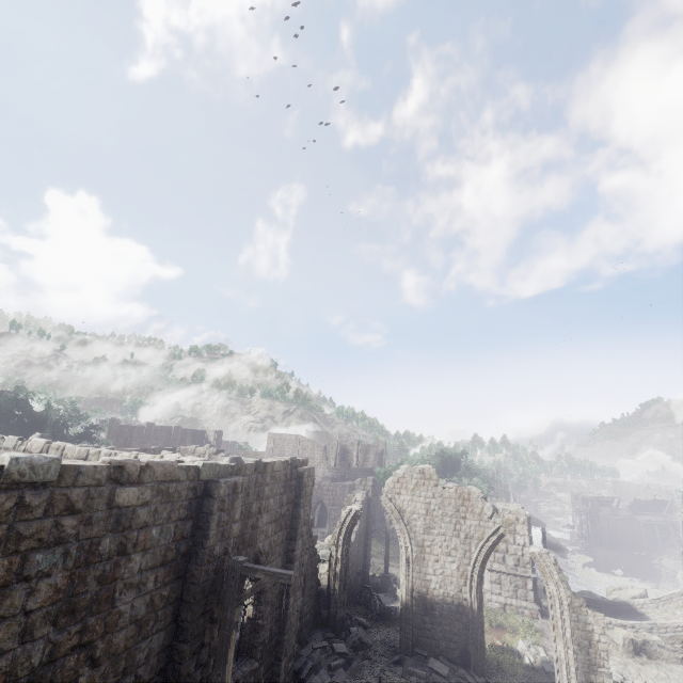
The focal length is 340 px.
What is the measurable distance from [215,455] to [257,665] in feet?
36.1

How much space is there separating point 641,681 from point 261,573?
22267 mm

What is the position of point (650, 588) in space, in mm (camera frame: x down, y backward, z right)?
(30995, -42844, 38760)

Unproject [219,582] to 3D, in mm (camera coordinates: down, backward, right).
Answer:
(5924, -8406, -3008)

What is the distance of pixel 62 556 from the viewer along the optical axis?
209 inches

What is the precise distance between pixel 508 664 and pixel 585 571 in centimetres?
4440

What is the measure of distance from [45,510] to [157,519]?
2.33 meters

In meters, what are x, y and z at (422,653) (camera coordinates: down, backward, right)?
(12.67, -13.86, 3.27)

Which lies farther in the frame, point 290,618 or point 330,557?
point 330,557

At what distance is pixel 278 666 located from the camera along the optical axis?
11.5 metres

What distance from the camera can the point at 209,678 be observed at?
806cm

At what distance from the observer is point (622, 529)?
6856cm

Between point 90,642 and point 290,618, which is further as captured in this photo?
point 290,618

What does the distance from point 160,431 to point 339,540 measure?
164ft

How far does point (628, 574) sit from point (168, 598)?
66.5 metres

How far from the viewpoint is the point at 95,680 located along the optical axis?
573 cm

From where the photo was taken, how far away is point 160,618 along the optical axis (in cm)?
709

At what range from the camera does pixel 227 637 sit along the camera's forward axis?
7.39 metres

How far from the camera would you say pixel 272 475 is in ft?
38.1

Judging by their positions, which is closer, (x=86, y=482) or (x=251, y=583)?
(x=86, y=482)

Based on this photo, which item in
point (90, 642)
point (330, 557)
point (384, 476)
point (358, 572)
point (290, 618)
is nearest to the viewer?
point (90, 642)

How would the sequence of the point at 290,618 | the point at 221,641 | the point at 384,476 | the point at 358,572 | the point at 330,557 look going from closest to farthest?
the point at 221,641 → the point at 290,618 → the point at 330,557 → the point at 358,572 → the point at 384,476

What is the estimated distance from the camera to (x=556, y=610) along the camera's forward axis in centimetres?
1345
